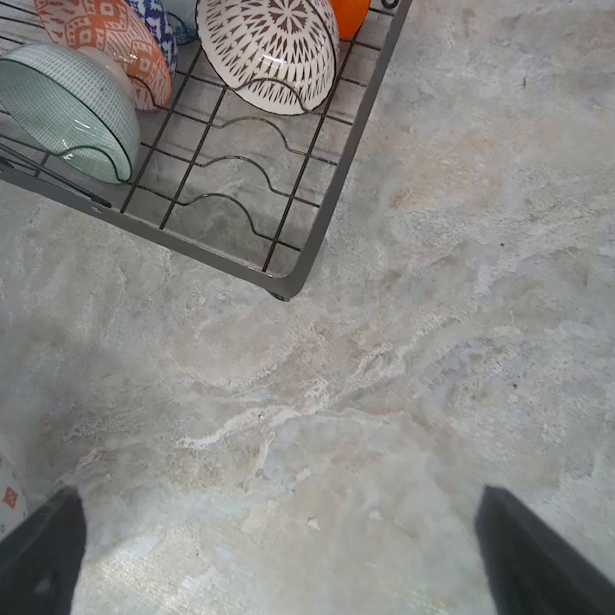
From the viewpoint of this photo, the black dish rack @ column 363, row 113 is twelve inches away.
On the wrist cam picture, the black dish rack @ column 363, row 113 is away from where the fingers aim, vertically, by two inches up.
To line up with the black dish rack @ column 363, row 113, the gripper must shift right.
